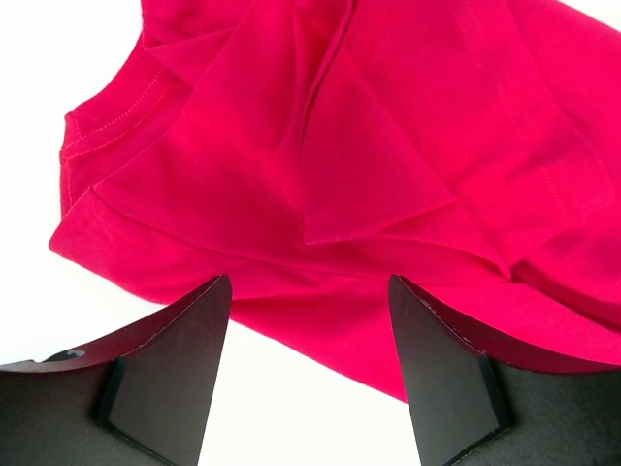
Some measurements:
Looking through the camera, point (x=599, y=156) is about 181 mm away.
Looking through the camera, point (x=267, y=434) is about 228 mm away.
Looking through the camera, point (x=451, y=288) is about 199 mm away.
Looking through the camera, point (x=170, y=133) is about 216 mm away.
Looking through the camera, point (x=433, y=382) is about 97 mm away.
